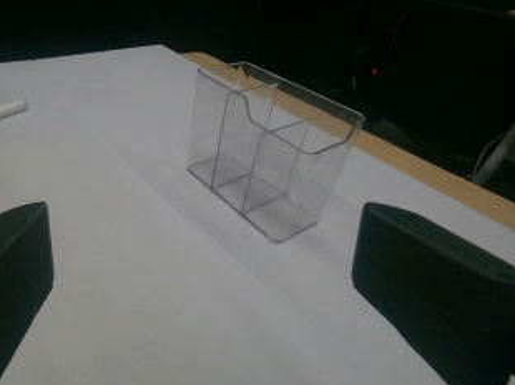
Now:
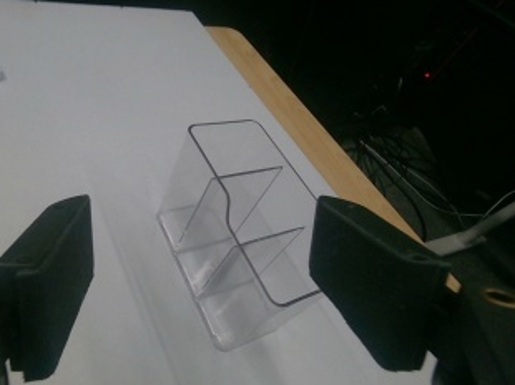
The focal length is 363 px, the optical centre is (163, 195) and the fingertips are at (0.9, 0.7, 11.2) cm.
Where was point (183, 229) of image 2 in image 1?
[212, 174]
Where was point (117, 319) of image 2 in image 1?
[181, 238]
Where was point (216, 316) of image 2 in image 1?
[264, 221]
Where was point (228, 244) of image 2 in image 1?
[257, 139]
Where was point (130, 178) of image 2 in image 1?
[155, 151]
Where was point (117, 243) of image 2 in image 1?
[161, 192]
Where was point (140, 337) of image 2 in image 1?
[206, 247]
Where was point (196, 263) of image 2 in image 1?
[232, 192]
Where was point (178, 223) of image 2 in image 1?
[206, 170]
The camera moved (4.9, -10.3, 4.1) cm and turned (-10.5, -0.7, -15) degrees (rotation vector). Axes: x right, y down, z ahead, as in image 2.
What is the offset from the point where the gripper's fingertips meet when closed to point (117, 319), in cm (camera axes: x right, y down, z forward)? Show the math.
Match in image 1: (181, 238)
Lens distortion: small
Corrected for the turn = (181, 238) rotated by (10.5, 0.7, 15) degrees = (182, 176)
Shift in y = 176 - 319 = -143 px
Pixels from centre = 176 - 195 = -19 px
Depth = (focal length * move down - pixels from centre * move ahead) / shift = (363 * (-10.3) - (-19) * 4.1) / (-143) = (-3738.9 - (-77.9)) / (-143) = -3661 / (-143) = 25.6 cm
Right of the camera = (x - centre x) * depth / focal length = (117 - 163) * 25.6 / 363 = -3.2 cm
Down from the camera = (y - centre y) * depth / focal length = (319 - 195) * 25.6 / 363 = 8.7 cm
Offset = (right, down, depth) - fingertips = (-3.2, 8.7, 25.6) - (0.9, 0.7, 11.2) = (-4.1, 8.0, 14.4) cm
Between the fingers? no
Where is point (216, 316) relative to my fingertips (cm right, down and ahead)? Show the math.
Match in image 1: (264, 221)
Lens distortion: small
Corrected for the turn = (264, 221) rotated by (10.5, 0.7, 15) degrees = (267, 181)
Shift in y = 181 - 316 = -135 px
Pixels from centre = 181 - 195 = -14 px
Depth = (focal length * move down - pixels from centre * move ahead) / shift = (363 * (-10.3) - (-14) * 4.1) / (-135) = (-3738.9 - (-57.4)) / (-135) = -3681.5 / (-135) = 27.3 cm
Right of the camera = (x - centre x) * depth / focal length = (216 - 163) * 27.3 / 363 = 4.0 cm
Down from the camera = (y - centre y) * depth / focal length = (316 - 195) * 27.3 / 363 = 9.1 cm
Offset = (right, down, depth) - fingertips = (4.0, 9.1, 27.3) - (0.9, 0.7, 11.2) = (3.1, 8.4, 16.1) cm
Between the fingers? no
